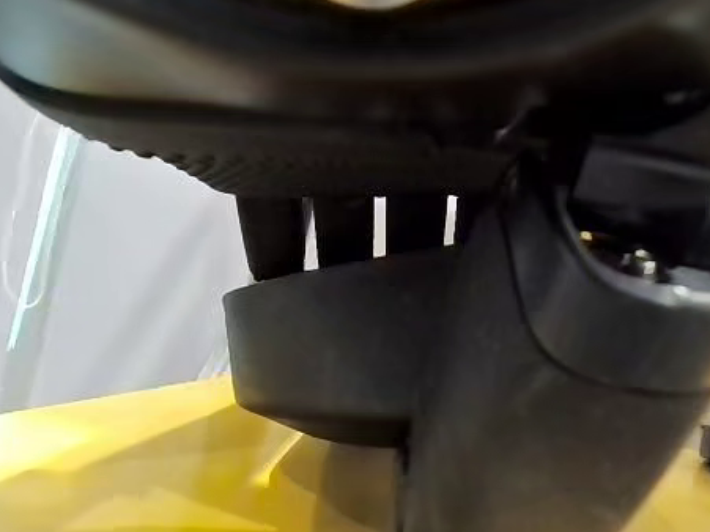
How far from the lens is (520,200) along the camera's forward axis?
6.2 centimetres

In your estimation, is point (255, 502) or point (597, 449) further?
point (255, 502)

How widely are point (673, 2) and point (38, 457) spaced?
0.493ft

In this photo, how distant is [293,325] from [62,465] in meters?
0.07

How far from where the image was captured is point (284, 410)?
4.08 inches

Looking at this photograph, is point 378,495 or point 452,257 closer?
point 452,257

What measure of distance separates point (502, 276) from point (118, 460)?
11.0cm

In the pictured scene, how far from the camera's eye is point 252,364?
0.350 feet

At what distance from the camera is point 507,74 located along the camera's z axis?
5.1 cm

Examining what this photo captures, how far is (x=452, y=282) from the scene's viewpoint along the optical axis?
0.244 ft

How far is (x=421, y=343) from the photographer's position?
8.1cm

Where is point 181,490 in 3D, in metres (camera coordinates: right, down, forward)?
(-0.040, 0.052, 0.112)

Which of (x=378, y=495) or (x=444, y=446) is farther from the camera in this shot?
(x=378, y=495)

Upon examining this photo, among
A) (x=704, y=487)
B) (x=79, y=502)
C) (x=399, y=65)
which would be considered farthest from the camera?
(x=704, y=487)

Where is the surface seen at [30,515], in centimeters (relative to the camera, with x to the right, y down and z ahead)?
(-6.5, 5.0, 9.9)

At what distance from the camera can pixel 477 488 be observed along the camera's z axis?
6.9cm

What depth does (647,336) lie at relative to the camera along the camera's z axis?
0.176 feet

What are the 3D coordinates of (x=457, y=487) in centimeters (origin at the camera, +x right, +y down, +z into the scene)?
(1.6, 3.4, 7.1)

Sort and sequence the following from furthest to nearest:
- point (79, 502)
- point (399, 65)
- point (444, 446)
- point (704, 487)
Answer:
point (704, 487)
point (79, 502)
point (444, 446)
point (399, 65)

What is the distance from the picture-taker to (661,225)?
2.39 inches
